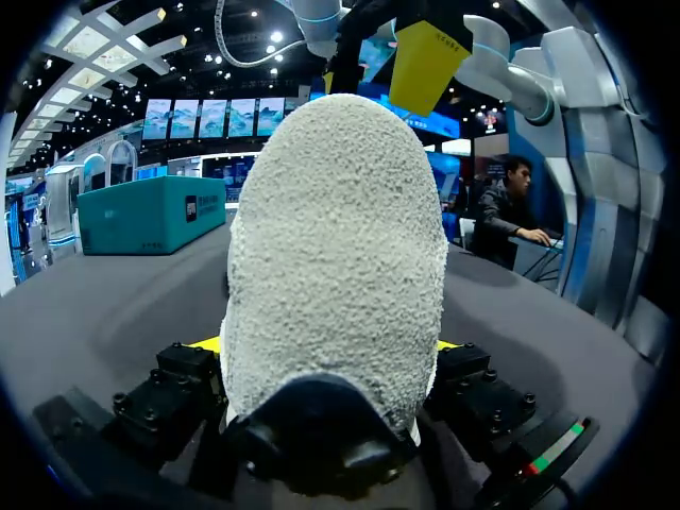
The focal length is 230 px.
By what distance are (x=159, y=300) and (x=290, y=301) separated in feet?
0.726

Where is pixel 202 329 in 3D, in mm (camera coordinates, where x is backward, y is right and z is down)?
(-153, -106, 61)

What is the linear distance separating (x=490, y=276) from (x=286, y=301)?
1.177 feet

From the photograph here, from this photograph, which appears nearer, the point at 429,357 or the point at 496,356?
the point at 429,357

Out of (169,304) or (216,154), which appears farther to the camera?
(216,154)

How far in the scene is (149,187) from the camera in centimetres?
27.8

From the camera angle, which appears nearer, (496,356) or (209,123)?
(496,356)

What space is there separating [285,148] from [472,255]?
47.5 centimetres

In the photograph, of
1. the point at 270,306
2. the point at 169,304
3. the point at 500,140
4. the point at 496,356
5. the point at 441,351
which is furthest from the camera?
the point at 500,140

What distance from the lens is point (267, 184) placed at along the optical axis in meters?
0.054

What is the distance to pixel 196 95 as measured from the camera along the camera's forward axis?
3.622 metres

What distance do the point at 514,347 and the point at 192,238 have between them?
550mm

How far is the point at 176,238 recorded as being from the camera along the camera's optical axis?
13.57 inches

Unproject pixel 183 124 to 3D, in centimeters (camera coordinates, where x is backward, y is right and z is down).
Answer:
(-386.7, -361.9, -313.2)

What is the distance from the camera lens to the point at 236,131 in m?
4.286

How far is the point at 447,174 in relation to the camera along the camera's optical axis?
2322 mm

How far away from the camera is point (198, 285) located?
229mm

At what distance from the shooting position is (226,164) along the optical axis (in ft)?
14.730

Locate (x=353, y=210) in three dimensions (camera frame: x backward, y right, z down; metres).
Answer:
(-0.053, 0.005, -0.010)

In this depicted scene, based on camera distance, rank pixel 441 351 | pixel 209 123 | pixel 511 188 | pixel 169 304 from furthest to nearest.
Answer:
pixel 209 123, pixel 511 188, pixel 169 304, pixel 441 351

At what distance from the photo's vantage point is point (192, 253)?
0.345m

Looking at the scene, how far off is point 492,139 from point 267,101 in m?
4.927

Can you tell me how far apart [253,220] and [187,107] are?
244.02 inches
